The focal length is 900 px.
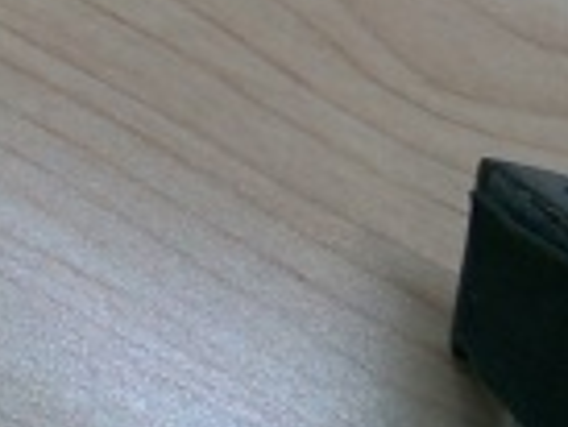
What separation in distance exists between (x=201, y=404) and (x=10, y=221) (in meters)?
0.032

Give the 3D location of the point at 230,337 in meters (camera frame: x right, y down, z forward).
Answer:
(-0.007, 0.015, 0.109)

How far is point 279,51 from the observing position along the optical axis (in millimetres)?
128

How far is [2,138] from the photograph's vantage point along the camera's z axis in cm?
11.4

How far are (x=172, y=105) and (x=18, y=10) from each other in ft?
0.087

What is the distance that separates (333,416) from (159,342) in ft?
0.069

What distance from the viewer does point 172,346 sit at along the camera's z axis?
10.7cm

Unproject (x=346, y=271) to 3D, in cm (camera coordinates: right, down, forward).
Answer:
(0.7, 0.7, 11.6)

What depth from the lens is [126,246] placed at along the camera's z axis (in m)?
0.111

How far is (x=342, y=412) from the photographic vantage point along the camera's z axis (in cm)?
10.8

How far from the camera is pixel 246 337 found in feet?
0.358

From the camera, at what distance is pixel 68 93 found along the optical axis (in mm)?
119

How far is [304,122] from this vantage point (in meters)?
0.124

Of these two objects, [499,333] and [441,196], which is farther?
[441,196]

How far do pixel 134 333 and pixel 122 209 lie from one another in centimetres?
1.6

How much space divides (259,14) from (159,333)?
0.050 metres

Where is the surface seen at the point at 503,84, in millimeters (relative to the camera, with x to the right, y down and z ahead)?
(29, -18, 133)

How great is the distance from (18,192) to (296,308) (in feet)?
0.122

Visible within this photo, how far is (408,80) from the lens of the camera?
130 mm
